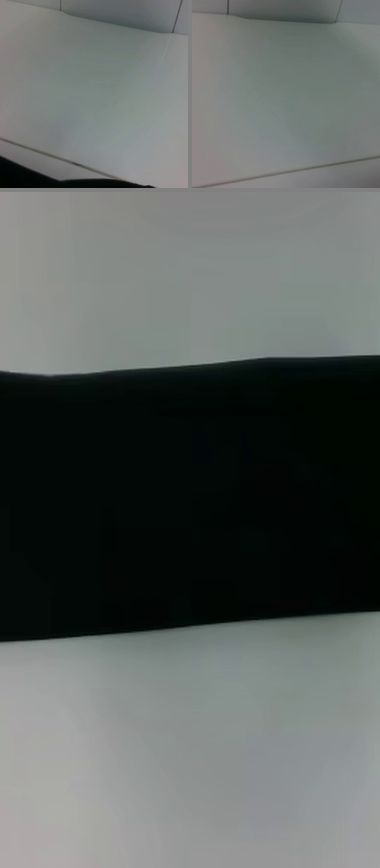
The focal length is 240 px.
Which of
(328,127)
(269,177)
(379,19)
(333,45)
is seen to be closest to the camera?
(269,177)

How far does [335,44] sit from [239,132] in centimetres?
45.7

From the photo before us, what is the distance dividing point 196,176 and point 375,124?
11.89 inches

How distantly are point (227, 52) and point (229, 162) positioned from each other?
1.007ft

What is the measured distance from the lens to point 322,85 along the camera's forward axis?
501 millimetres

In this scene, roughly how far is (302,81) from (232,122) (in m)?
0.193

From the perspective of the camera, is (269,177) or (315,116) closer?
(269,177)

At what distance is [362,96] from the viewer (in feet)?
1.617

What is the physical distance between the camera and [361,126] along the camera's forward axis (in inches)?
16.29

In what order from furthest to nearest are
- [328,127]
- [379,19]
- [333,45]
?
1. [379,19]
2. [333,45]
3. [328,127]

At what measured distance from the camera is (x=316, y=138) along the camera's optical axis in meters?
0.369

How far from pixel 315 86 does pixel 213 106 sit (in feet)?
0.687

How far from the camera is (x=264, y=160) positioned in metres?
0.318

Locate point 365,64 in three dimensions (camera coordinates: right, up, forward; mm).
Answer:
(205, 77, 625)

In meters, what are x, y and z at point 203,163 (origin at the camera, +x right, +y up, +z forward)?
(-0.103, -0.088, 0.299)

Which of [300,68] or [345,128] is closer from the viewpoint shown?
[345,128]

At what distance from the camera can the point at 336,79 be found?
1.751 ft

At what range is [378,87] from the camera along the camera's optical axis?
53.4 centimetres

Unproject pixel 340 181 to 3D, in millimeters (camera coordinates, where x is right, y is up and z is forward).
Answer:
(71, -114, 314)

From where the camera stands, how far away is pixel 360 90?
1.672 feet

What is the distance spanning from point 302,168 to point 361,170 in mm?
85

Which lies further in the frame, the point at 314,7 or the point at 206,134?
the point at 314,7

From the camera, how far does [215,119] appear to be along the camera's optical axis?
0.364 metres
